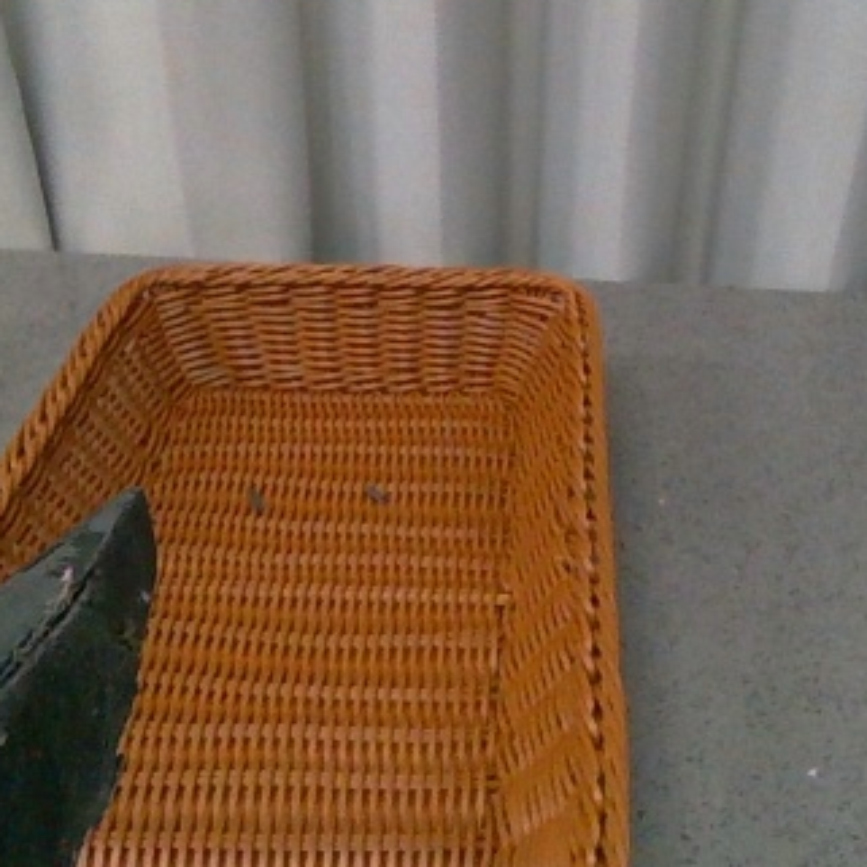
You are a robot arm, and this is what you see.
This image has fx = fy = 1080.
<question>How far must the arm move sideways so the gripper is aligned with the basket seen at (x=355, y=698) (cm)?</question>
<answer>6 to the left</answer>
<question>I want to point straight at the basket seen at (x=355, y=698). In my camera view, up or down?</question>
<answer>down</answer>
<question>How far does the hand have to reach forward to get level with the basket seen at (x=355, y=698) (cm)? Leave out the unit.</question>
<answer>19</answer>
